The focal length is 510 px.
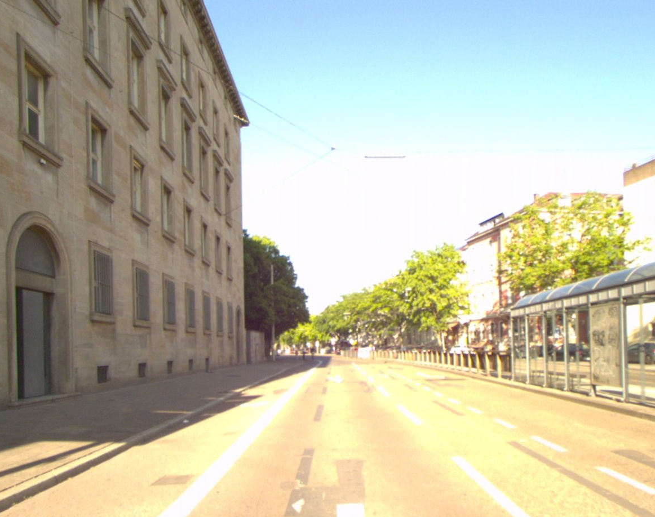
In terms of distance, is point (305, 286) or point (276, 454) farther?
point (305, 286)

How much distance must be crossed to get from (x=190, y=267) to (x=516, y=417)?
64.9ft

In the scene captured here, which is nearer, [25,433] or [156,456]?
[156,456]

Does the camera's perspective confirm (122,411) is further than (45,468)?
Yes

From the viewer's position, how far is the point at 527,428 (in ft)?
29.8

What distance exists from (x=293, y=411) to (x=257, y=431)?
281cm

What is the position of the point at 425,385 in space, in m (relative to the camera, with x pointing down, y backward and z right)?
(4.84, -18.94, 3.75)

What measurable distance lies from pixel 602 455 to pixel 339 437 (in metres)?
4.25

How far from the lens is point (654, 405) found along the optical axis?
11.0 m

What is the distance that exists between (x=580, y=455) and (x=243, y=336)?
116ft

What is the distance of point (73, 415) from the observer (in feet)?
37.4

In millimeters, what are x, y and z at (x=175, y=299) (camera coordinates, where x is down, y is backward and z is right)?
(1932, -23460, -6941)

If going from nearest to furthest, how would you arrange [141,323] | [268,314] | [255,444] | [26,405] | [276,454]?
[276,454] → [255,444] → [26,405] → [141,323] → [268,314]

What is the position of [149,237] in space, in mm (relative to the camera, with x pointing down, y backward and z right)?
(-698, -21134, -7140)

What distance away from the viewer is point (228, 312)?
115 feet

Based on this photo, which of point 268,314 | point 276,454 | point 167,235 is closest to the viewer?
point 276,454

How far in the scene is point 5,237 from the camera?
1202cm

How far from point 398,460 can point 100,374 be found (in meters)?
12.2

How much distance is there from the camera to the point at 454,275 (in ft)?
211

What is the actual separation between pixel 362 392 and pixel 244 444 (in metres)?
9.02

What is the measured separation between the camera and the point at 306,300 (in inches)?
2755

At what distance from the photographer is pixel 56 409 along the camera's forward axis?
12355 millimetres

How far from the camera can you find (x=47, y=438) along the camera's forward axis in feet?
28.5
